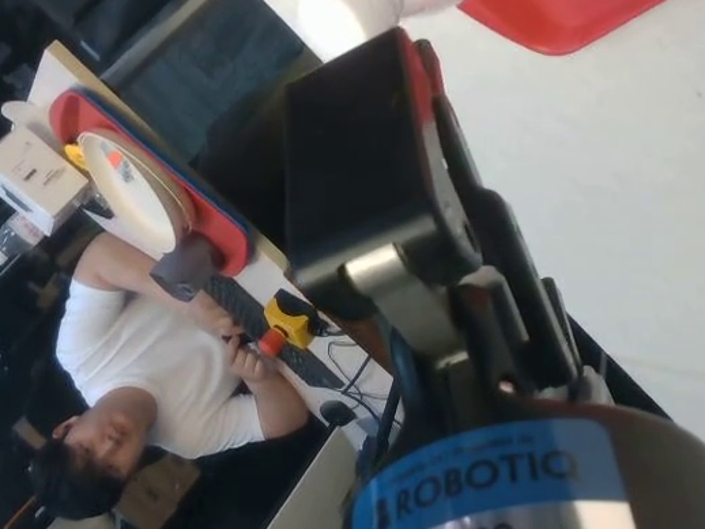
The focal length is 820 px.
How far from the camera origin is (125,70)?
1.566 m

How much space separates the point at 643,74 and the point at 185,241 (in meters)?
0.989

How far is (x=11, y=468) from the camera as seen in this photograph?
414.4cm

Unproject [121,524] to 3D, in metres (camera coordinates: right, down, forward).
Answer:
(-0.905, 1.022, 3.258)

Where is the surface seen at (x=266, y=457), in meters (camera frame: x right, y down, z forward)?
(-0.284, 0.636, 2.709)

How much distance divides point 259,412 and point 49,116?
864 millimetres

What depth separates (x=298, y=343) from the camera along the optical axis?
143.2 cm

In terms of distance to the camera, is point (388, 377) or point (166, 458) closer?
point (388, 377)

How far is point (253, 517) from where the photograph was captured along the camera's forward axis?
332.2cm

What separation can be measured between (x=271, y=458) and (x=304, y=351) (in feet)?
3.748

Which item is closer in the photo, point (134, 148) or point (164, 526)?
point (134, 148)

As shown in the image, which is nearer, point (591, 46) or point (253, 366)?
point (591, 46)

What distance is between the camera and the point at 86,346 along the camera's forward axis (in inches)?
74.68

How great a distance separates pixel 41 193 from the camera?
142.4 cm

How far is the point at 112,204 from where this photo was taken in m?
1.437

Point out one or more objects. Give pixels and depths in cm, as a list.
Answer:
- white shirt (159, 373): 195.5 cm

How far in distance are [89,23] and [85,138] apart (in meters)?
0.414

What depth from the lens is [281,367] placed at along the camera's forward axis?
1.841 meters
